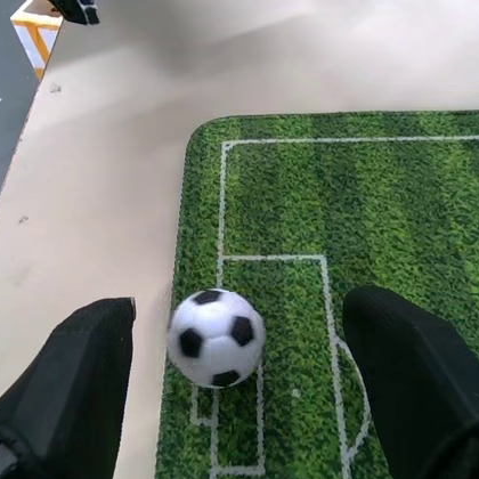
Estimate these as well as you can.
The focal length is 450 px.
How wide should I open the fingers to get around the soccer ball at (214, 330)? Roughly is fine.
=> Approx. 2 centimeters.
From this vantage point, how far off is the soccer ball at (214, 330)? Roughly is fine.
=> Approx. 10 centimeters.
